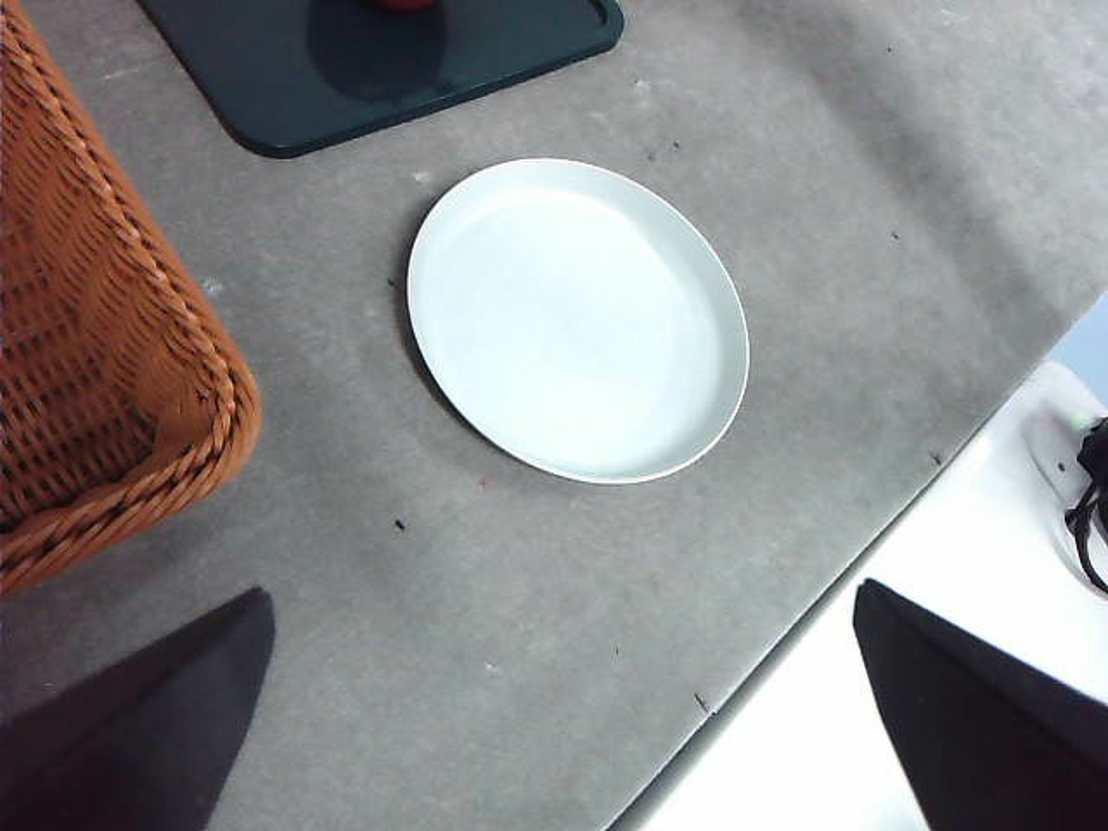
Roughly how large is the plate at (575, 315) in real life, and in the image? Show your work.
Real span ≈ 18.9 cm
Opposite edges: (447, 191), (707, 450)
Span in pixels = √((707 - 447)² + (450 - 191)²) = 367 px
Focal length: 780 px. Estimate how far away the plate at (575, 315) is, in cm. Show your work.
Distance from the camera = focal length · real span / span in pixels = 780 · 18.9 / 367 = 40.2 cm
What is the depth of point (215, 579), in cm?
31.3
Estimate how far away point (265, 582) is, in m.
0.319
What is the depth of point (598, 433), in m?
0.396
